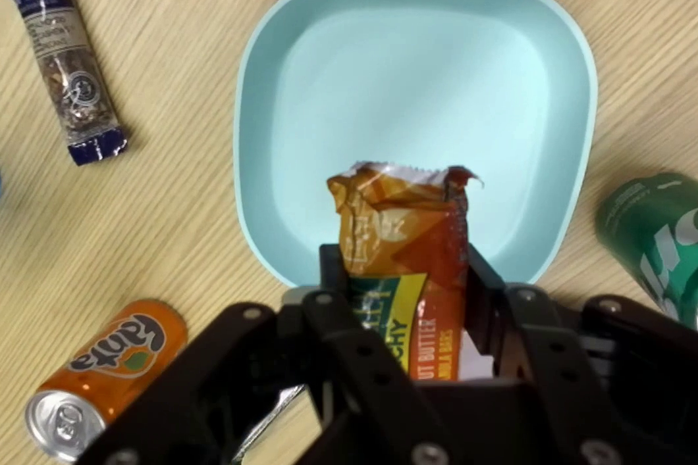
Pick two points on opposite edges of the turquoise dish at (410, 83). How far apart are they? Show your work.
Real size ≈ 19.2 cm
Edge pixels: (233, 138), (590, 138)
Apparent size = 590 - 233 = 357 px
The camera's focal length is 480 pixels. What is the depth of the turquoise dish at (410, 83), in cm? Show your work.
Distance = focal length × real size / apparent size = 480 × 19.2 / 357 = 25.8 cm
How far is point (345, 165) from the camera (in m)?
0.30
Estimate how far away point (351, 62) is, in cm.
28.4
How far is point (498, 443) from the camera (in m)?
0.08
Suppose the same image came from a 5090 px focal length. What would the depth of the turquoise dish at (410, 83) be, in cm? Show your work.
Distance = focal length × real size / apparent size = 5090 × 19.2 / 357 = 273.7 cm
